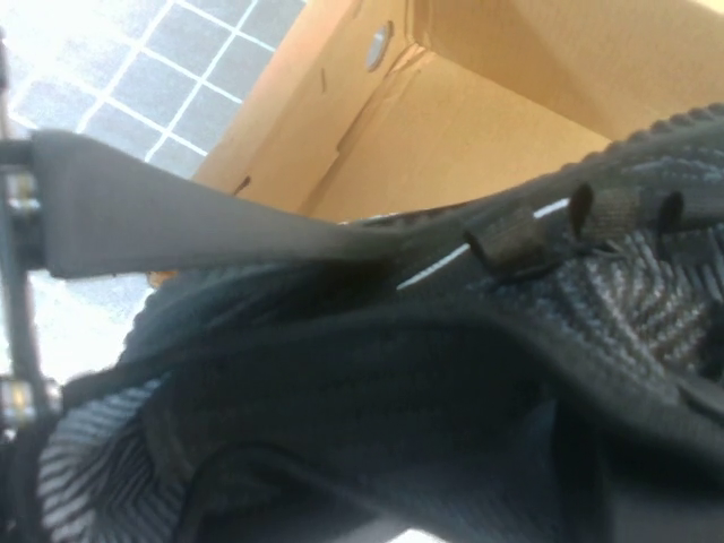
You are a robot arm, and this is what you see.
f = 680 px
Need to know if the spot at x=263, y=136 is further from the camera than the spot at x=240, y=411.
yes
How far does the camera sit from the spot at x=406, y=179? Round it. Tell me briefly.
Close to 40 cm.
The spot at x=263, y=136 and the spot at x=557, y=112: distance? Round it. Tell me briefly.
Around 19 cm, point to point.
